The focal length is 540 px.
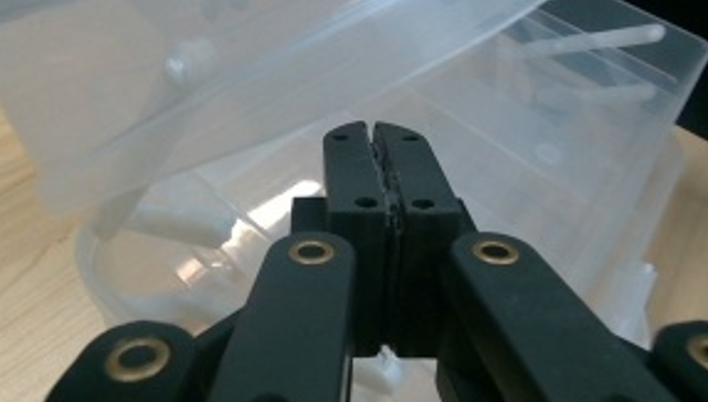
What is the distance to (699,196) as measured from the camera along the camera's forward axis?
488 millimetres

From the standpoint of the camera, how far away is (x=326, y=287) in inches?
2.77

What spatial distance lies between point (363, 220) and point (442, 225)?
0.041ft

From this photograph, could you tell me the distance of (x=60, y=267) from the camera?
0.302 m

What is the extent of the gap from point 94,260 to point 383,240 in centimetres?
26.9

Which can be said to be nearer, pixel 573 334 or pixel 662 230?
pixel 573 334

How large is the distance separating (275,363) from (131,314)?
0.255 meters

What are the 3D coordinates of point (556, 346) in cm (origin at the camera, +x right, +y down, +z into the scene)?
(2.2, 1.6, 6.1)

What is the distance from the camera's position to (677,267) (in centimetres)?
41.8

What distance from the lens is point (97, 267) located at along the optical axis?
30.3 centimetres

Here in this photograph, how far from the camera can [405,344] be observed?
9.2 centimetres

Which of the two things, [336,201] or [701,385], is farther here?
[336,201]

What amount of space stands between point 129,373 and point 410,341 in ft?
0.160

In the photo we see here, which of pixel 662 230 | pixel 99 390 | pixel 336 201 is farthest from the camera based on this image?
pixel 662 230

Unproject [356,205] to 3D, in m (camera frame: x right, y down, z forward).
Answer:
(0.000, 0.001, 0.090)

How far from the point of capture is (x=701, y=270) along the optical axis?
1.384 feet

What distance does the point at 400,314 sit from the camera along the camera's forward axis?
0.297 feet

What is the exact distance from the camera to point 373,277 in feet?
0.291

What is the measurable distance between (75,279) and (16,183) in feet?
0.287

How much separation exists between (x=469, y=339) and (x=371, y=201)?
0.088ft

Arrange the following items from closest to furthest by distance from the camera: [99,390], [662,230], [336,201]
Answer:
1. [99,390]
2. [336,201]
3. [662,230]

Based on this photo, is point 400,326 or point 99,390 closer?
point 99,390

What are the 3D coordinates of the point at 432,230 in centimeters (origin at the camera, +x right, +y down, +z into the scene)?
(1.2, 0.5, 8.6)
